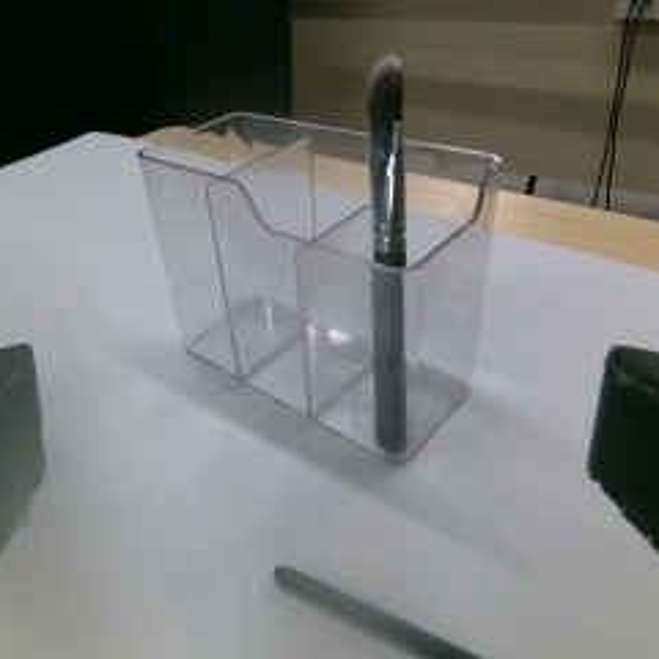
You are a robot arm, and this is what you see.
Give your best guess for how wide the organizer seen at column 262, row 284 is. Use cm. 13.0
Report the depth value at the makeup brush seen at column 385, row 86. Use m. 0.208
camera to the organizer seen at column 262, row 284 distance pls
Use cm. 22.1
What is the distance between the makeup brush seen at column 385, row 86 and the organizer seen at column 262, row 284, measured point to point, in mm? 82
